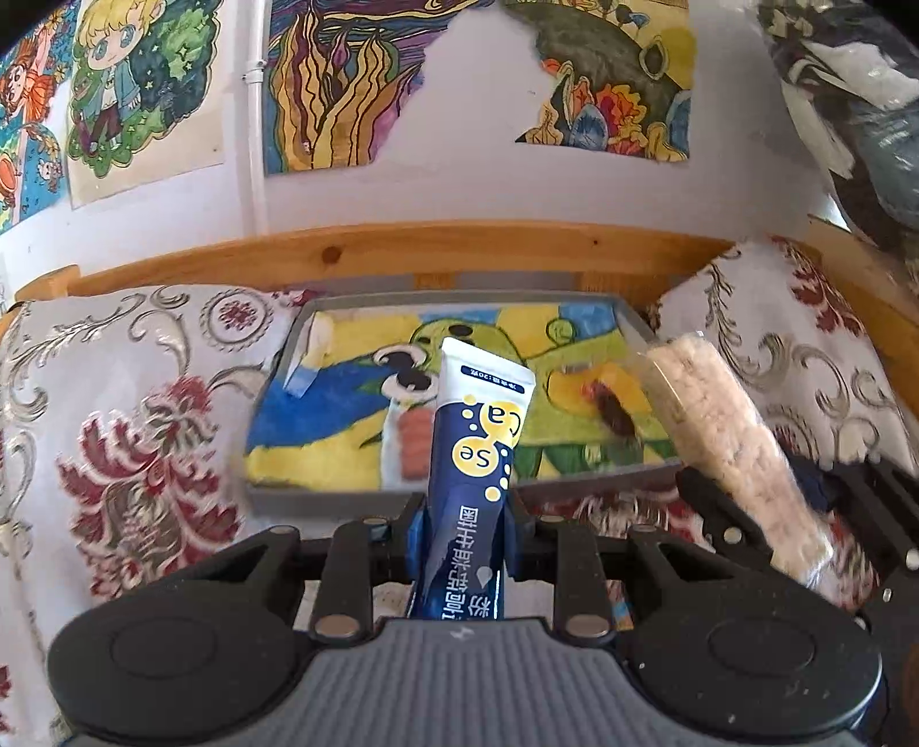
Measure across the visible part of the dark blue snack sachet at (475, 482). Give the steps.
True size ≈ 2.6 cm
Opposite edges: (430, 477), (508, 486)
Size in the image = √((508 - 430)² + (486 - 477)²) = 79 px
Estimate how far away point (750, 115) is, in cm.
40.6
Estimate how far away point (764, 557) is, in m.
0.113
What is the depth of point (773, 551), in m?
0.127
